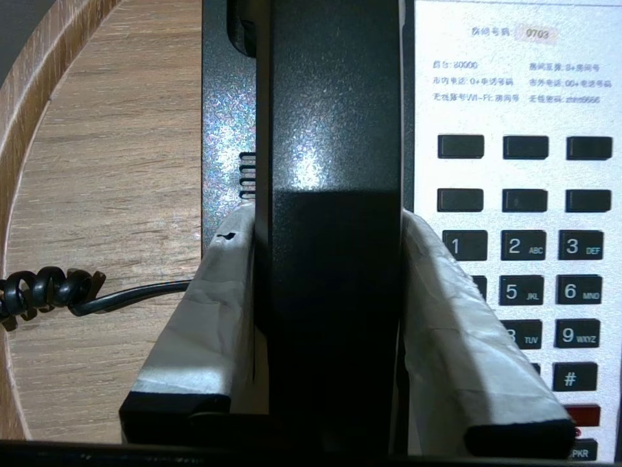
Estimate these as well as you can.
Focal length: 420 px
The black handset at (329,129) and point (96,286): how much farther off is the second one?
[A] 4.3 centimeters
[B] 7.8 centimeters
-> B
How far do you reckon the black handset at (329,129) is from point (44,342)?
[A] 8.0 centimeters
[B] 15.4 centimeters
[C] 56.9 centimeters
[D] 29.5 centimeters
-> B
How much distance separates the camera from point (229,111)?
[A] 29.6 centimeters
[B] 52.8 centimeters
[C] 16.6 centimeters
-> C
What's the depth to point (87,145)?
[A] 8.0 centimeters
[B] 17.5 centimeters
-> B
